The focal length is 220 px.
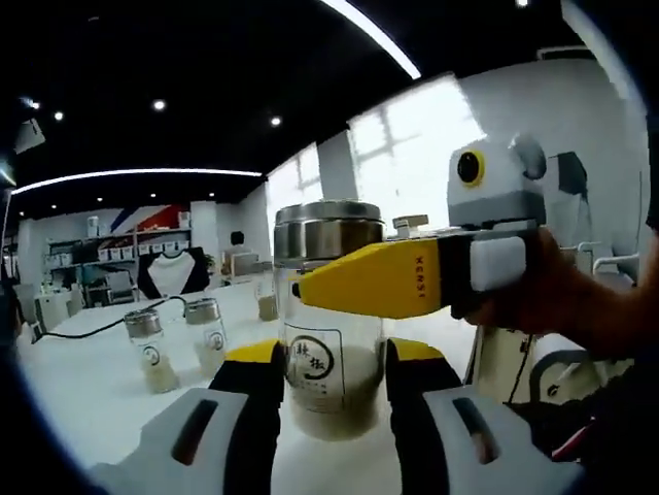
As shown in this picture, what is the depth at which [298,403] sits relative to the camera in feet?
0.287

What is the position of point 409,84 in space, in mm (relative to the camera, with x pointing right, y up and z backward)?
(909, 2028, -2036)

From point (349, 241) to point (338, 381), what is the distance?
0.060 m

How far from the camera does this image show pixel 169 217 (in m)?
3.903

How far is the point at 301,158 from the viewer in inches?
140.62

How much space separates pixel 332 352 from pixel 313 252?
4.1cm

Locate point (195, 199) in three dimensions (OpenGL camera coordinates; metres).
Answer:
(-3.476, 1.158, -4.430)

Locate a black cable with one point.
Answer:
(98, 328)

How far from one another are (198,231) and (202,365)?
5.225 metres

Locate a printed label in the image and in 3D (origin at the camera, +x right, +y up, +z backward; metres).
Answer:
(312,359), at (-0.010, -0.047, -0.082)

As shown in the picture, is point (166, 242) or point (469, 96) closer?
point (469, 96)

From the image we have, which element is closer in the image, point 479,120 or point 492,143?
point 492,143

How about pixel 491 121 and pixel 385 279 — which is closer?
pixel 385 279

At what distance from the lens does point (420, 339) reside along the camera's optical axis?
239 millimetres

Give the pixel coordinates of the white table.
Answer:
[93,402]

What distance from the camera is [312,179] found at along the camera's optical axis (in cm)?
341.7

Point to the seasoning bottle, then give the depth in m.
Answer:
(327, 340), 0.081 m

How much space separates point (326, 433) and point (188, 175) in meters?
5.212

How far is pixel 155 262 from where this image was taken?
0.919 m

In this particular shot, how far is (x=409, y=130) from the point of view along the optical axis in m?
2.232

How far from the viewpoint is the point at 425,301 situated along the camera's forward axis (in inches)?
2.54
